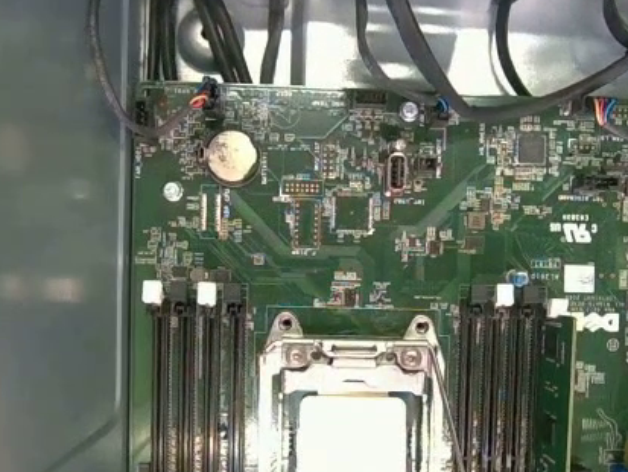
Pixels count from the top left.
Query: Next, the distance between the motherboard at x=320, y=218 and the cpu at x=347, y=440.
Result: A straight line from the motherboard at x=320, y=218 to the cpu at x=347, y=440 would be 91 millimetres long.
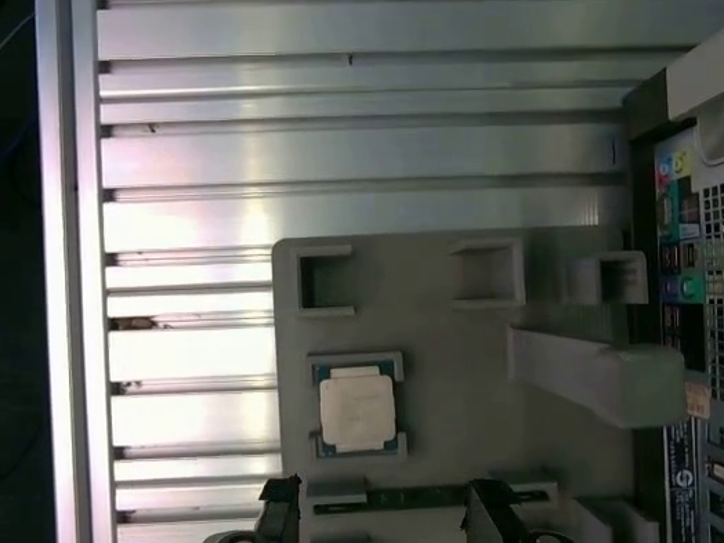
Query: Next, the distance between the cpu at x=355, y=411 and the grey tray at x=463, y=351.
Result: A straight line from the cpu at x=355, y=411 to the grey tray at x=463, y=351 would be 75 millimetres long.
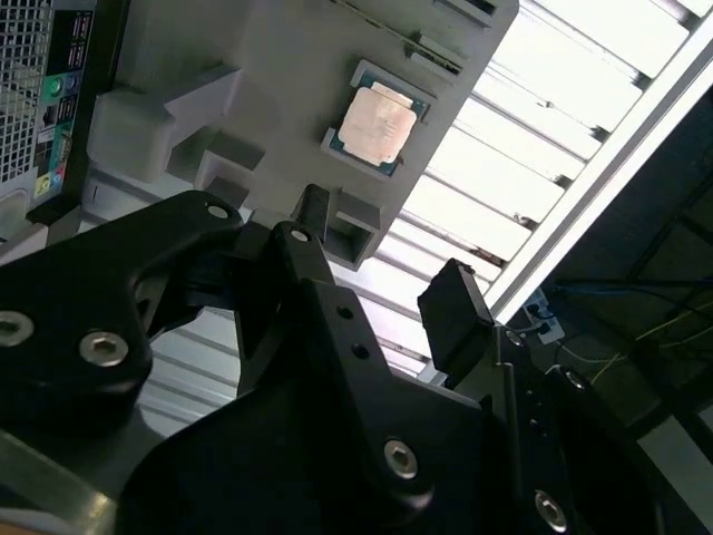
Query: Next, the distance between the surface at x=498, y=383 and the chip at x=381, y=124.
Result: A straight line from the surface at x=498, y=383 to the chip at x=381, y=124 would be 227 millimetres long.
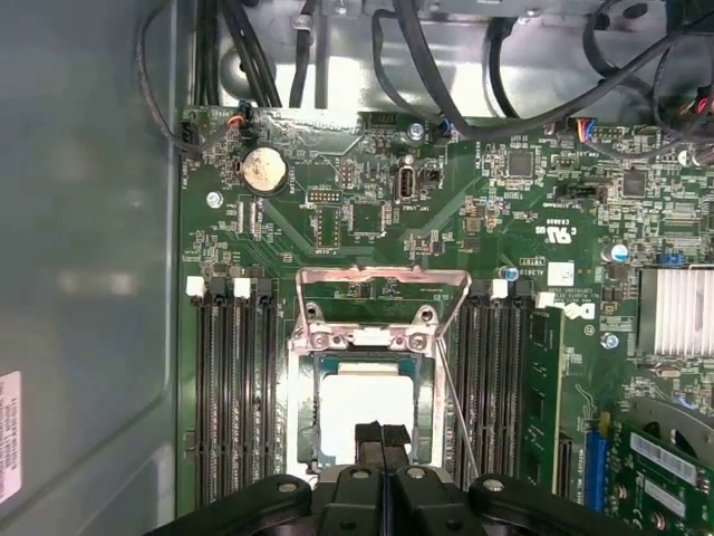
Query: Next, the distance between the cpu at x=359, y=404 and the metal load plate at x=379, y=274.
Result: A straight line from the cpu at x=359, y=404 to the metal load plate at x=379, y=274 would be 62 millimetres long.
